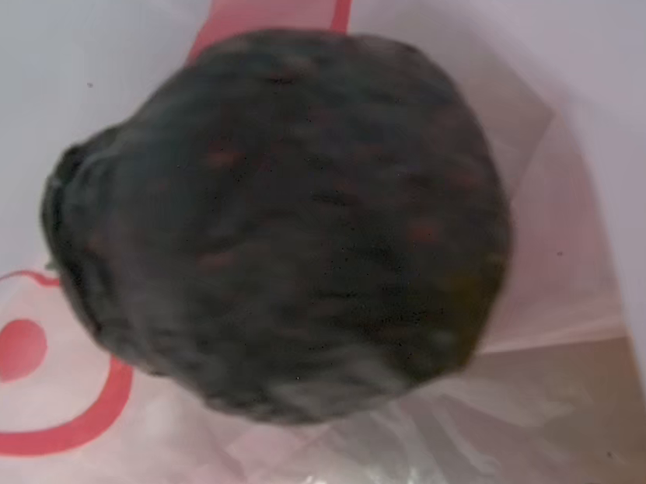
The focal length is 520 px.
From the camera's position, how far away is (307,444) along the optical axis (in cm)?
12.2

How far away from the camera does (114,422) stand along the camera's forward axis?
0.447ft

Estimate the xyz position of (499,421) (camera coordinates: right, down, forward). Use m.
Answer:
(0.038, 0.036, 0.111)

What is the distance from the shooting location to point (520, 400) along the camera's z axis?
0.11 m

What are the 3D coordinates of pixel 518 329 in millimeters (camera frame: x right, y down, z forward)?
(42, 17, 108)

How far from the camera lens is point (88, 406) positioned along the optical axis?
138 millimetres

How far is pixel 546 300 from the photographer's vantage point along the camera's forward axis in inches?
4.20

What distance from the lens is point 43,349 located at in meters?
0.14

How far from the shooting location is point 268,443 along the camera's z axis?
125mm

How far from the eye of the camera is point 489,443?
11.1cm

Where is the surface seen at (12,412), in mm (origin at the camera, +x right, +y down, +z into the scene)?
(-78, 40, 145)

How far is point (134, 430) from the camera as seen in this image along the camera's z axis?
135 millimetres
